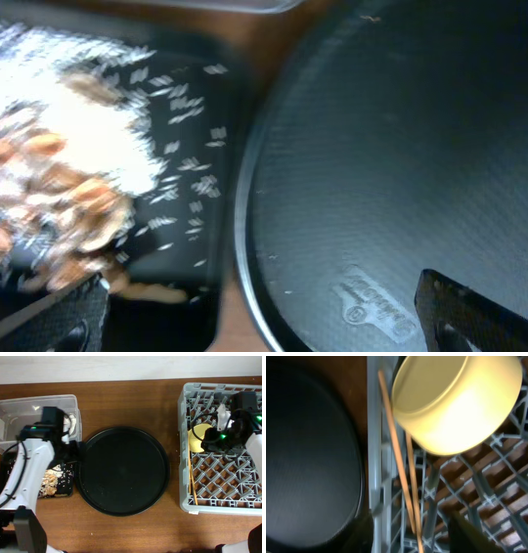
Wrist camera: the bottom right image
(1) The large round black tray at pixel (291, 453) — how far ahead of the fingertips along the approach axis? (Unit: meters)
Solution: 0.212 meters
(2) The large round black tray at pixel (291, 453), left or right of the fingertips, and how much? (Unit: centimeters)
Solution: Left 21.2 centimeters
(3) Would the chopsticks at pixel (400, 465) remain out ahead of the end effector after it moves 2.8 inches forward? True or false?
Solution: True
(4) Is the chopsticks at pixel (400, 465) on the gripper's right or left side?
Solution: Left
